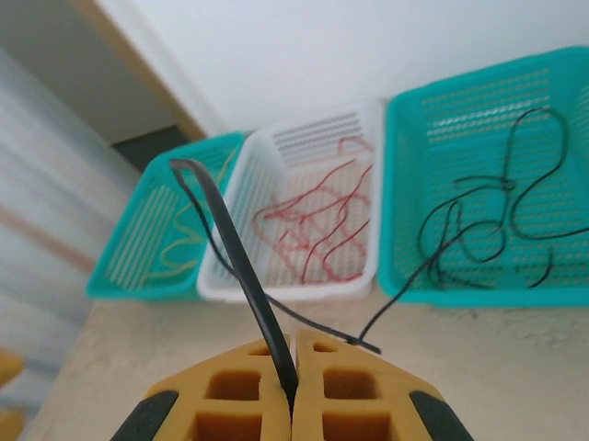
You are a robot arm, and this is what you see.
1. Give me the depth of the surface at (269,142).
69.3 cm
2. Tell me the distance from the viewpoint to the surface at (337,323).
50.3 cm
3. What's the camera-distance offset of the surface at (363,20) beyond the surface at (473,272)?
13.4 cm
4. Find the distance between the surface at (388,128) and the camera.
53.1 cm
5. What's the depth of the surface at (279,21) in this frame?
62.2 cm
